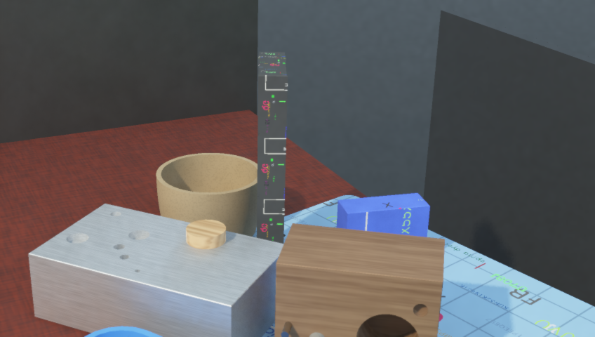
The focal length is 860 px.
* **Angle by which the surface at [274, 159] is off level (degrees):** 90
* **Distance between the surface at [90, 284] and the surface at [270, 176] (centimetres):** 17.4
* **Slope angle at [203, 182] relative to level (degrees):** 85
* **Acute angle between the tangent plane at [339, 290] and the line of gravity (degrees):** 0
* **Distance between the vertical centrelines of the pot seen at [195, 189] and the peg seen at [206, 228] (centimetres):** 14.1
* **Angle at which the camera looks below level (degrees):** 23
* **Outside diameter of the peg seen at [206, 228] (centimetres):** 3.4
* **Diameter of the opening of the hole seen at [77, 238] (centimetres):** 1.8
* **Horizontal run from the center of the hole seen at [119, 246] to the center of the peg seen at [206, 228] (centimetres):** 7.2
